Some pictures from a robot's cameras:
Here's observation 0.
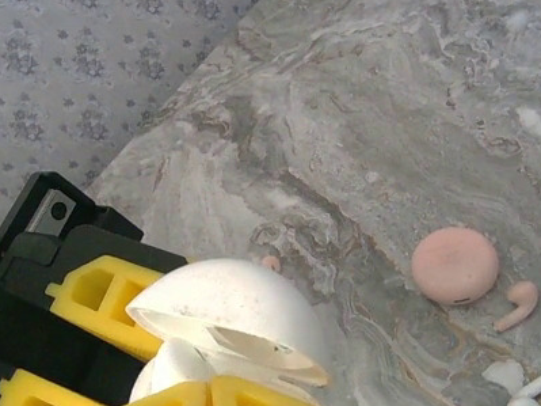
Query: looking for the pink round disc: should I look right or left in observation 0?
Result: right
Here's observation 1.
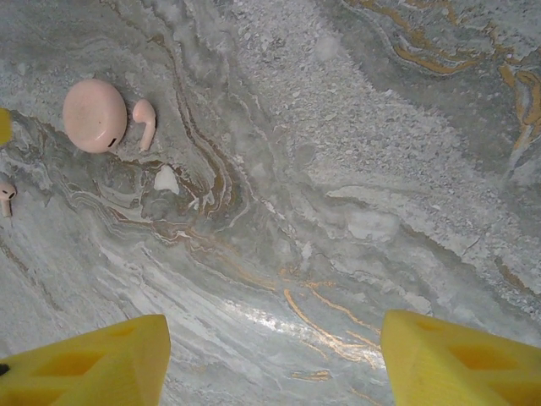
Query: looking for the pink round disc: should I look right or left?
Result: left
